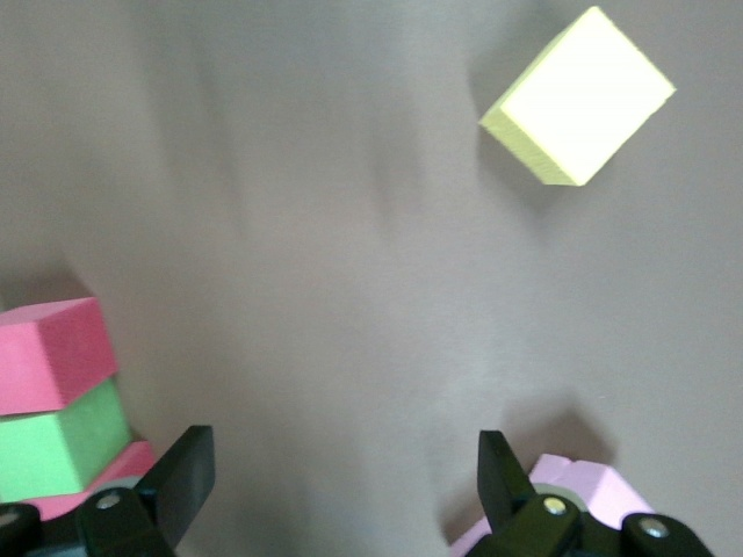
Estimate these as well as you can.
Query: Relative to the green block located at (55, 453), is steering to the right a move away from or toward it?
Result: away from
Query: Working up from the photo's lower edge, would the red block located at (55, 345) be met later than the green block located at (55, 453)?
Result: yes
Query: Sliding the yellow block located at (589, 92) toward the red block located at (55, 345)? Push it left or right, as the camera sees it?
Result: left
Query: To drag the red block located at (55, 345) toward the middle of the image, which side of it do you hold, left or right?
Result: right
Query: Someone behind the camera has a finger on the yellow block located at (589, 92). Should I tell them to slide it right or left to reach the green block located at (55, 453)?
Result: left
